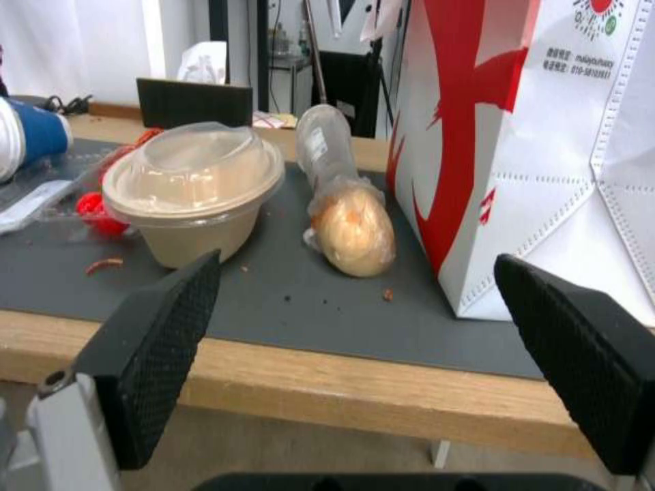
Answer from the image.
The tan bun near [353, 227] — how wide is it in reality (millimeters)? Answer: about 69 mm
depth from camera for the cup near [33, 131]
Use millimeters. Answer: about 457 mm
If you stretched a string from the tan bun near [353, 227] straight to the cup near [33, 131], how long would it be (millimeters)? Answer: about 473 mm
